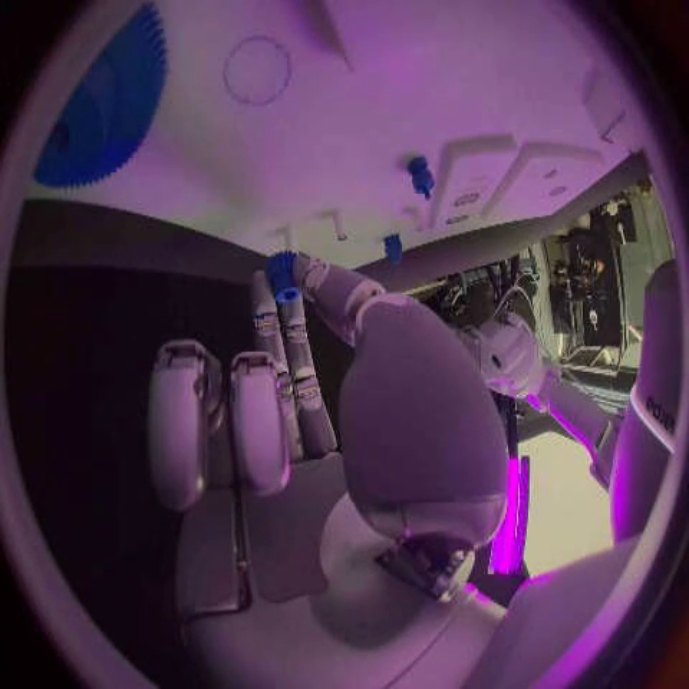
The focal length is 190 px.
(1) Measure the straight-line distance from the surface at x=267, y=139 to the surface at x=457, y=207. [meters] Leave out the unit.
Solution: 0.172
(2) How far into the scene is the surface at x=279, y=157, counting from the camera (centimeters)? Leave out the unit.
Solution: 7.7
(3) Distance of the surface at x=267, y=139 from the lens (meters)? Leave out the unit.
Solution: 0.066
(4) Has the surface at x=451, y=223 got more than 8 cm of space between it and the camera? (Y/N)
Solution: Y
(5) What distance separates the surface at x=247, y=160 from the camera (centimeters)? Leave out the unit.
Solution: 7.2
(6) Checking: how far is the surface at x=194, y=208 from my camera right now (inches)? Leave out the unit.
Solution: 3.3
